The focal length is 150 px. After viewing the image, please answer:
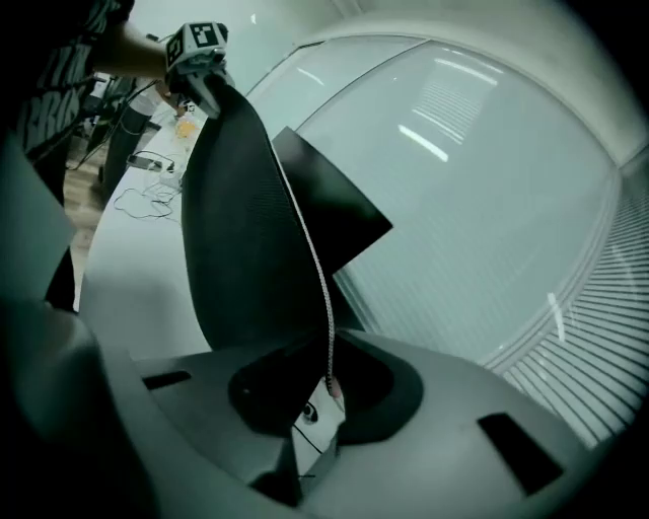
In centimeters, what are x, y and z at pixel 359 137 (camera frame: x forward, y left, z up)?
(51.9, -12.8, 47.8)

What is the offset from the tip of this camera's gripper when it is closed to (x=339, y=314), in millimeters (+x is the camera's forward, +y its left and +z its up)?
(342, -42, -128)

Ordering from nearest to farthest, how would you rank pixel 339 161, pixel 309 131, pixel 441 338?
pixel 441 338 < pixel 339 161 < pixel 309 131

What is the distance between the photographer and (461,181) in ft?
1.125

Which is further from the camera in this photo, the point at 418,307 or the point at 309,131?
the point at 309,131

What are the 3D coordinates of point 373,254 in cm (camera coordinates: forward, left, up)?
(47.0, -14.5, 0.2)

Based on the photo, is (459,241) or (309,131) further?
(309,131)

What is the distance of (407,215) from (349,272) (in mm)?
258

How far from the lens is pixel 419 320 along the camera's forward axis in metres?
0.384

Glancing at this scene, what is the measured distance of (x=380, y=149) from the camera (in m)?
0.474

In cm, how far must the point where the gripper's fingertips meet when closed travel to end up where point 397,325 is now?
40.7

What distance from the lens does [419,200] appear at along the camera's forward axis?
0.408 metres

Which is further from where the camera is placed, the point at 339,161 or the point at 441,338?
the point at 339,161

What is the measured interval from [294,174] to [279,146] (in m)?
0.208

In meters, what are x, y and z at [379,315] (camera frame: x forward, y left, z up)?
(0.441, -0.161, -0.187)

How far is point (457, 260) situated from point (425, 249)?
9.7cm

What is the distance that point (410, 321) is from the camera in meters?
0.396

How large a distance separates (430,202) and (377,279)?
0.285m

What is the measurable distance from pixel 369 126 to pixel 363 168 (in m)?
0.215

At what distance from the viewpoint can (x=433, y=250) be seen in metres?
0.382

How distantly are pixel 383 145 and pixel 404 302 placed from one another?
1.789 feet

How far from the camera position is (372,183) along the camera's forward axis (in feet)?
1.586

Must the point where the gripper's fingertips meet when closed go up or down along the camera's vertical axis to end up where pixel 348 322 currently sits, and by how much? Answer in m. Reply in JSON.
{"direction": "down", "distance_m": 0.148}

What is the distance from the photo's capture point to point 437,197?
1.250 ft

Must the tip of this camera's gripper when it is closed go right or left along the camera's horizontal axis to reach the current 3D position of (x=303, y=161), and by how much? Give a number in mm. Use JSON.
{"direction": "left", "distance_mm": 64}

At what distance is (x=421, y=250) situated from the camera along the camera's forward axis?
399mm

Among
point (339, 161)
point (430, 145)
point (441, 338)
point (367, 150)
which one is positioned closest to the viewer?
point (441, 338)
